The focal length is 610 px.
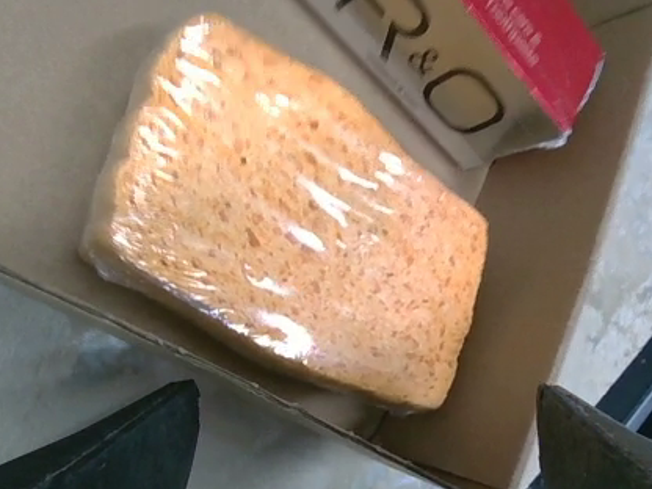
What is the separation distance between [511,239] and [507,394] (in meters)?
0.06

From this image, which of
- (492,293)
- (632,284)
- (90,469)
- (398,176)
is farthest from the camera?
(632,284)

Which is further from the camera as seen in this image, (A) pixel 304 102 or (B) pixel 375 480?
(B) pixel 375 480

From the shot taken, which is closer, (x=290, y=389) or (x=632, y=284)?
(x=290, y=389)

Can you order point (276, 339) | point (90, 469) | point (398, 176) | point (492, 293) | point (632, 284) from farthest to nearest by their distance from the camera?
point (632, 284)
point (492, 293)
point (398, 176)
point (276, 339)
point (90, 469)

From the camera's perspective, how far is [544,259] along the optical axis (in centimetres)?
18.5

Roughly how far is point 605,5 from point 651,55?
1.26 inches

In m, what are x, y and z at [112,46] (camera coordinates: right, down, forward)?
(-0.056, -0.052, 0.174)

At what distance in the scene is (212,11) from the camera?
0.19 m

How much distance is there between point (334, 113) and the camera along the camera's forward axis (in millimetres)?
164

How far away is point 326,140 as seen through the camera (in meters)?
0.16

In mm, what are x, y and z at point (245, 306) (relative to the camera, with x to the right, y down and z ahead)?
(-19, 15, 146)

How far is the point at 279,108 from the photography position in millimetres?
157

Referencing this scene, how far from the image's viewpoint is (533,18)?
0.19 m

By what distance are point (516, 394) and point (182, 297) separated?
0.09 metres

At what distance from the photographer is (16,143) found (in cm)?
16.0

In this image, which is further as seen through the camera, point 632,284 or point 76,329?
point 632,284

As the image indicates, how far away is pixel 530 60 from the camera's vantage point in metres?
0.19

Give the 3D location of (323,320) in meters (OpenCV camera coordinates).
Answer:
(0.000, 0.019, 0.156)

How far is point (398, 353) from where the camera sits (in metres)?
0.17

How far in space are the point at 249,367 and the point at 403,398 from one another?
0.152 feet

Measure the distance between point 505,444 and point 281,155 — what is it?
9.6 centimetres

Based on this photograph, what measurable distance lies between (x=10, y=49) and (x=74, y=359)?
7.7 centimetres
